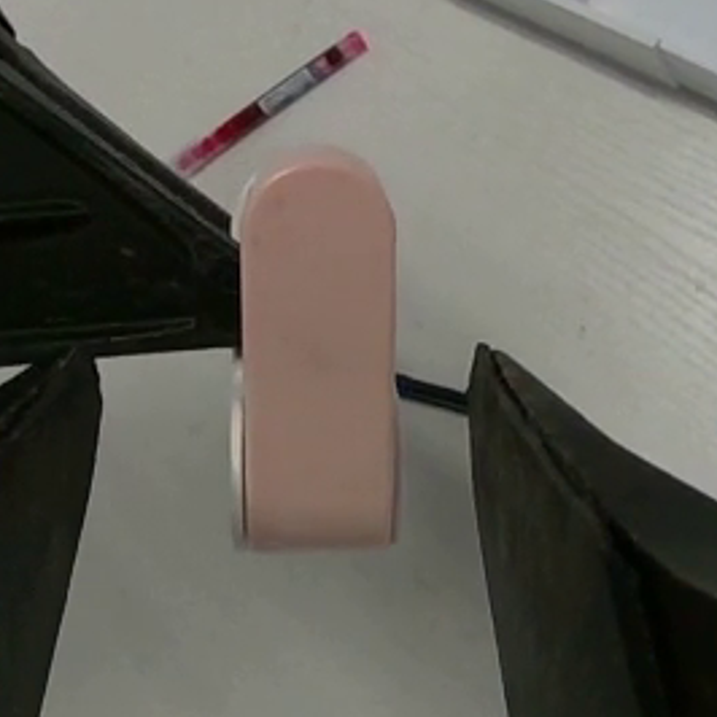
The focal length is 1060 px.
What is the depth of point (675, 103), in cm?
41.9
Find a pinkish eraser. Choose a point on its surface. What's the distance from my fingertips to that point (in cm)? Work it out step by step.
Where the fingertips would meet: pixel (282, 376), depth ≈ 14.9 cm
Pinkish eraser: pixel (316, 405), depth ≈ 15.3 cm
Ahead = object depth - fingertip depth = 15.3 - 14.9 = 0.4 cm
Right of the fingertips ≈ 0.5 cm
Down from the fingertips ≈ 0.5 cm
Straight-line distance = √(ahead² + right² + down²) = √(0.4² + 0.5² + 0.5²) = 0.8 cm
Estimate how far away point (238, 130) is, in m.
0.519
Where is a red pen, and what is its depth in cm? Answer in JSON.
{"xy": [354, 47], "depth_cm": 49.9}
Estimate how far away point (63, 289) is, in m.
0.177
